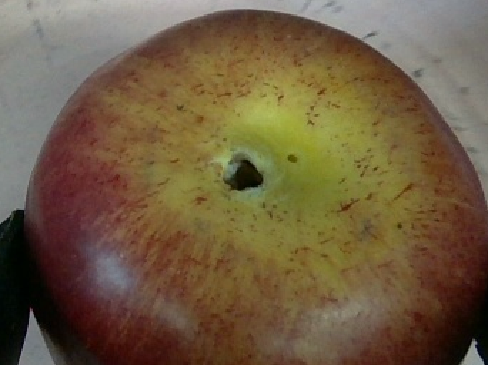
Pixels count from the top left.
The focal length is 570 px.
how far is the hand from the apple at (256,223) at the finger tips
approx 3.0 cm

